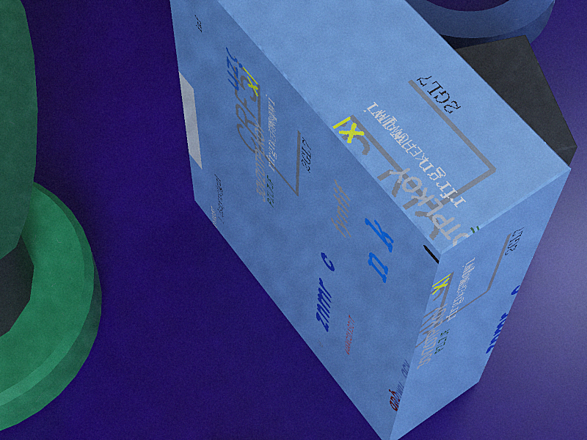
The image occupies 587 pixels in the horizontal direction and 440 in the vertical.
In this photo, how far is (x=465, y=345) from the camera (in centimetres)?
46.6

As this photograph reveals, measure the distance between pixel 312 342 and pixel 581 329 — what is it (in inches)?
5.34

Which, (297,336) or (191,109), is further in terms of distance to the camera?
(297,336)

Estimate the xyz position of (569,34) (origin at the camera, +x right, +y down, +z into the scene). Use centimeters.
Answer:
(16.1, -10.8, 64.6)

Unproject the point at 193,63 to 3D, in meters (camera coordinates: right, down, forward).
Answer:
(-0.042, -0.066, 0.466)

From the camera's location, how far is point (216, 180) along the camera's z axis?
530mm

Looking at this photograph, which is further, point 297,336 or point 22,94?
point 297,336

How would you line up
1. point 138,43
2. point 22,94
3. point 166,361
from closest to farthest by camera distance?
point 22,94
point 166,361
point 138,43

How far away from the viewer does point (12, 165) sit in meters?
0.415

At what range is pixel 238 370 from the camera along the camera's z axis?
54.0cm

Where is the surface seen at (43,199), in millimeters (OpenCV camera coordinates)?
(-123, -10, 546)

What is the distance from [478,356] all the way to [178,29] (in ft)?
0.636

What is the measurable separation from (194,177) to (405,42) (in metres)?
0.196

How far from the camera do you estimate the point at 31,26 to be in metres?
0.643

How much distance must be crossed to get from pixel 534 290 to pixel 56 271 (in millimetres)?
238

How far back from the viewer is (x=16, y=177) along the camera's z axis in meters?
0.421

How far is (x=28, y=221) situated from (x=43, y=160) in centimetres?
6.7

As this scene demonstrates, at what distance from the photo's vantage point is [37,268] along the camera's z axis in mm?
527

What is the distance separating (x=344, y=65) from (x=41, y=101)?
0.278 meters

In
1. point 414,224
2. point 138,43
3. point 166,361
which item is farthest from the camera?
point 138,43

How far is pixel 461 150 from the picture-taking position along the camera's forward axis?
371 millimetres

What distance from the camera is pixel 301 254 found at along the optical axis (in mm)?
478
